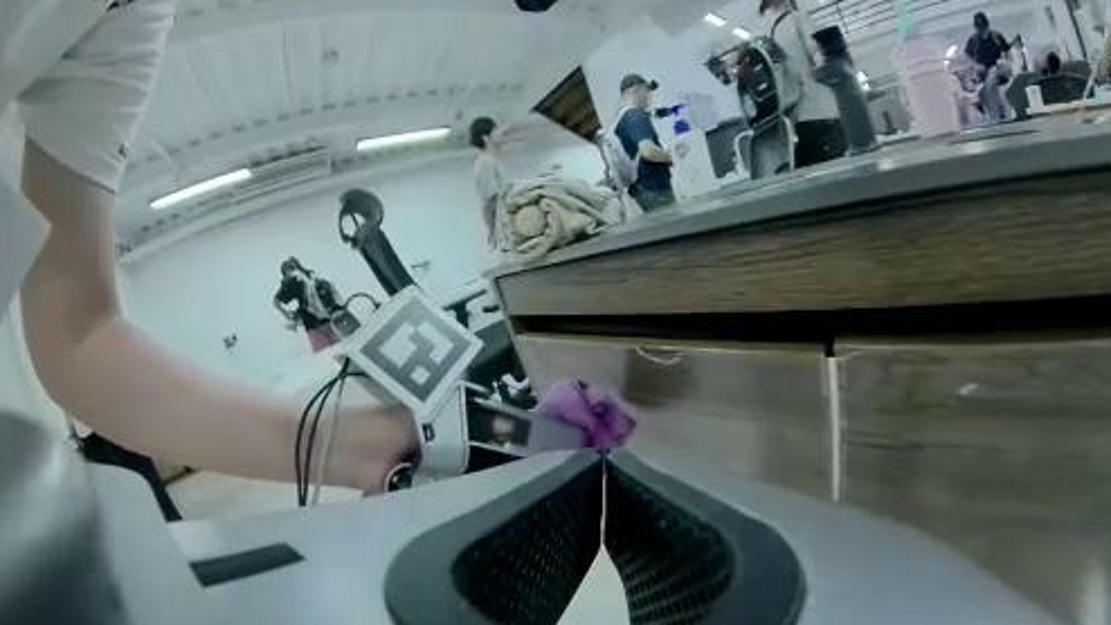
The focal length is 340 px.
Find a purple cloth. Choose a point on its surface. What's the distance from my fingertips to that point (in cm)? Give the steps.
Where the fingertips would meet: at (585, 440), depth ≈ 10.7 cm
Purple cloth: at (572, 403), depth ≈ 27.0 cm
Ahead = object depth - fingertip depth = 27.0 - 10.7 = 16.3 cm
Right of the fingertips ≈ -2.1 cm
Down from the fingertips ≈ 4.8 cm
Distance = sqrt(ahead^2 + right^2 + down^2) = sqrt(16.3^2 + (-2.1)^2 + 4.8^2) = 17.1 cm
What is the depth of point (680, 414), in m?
0.275
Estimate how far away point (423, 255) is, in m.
4.537
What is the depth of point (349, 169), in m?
3.781
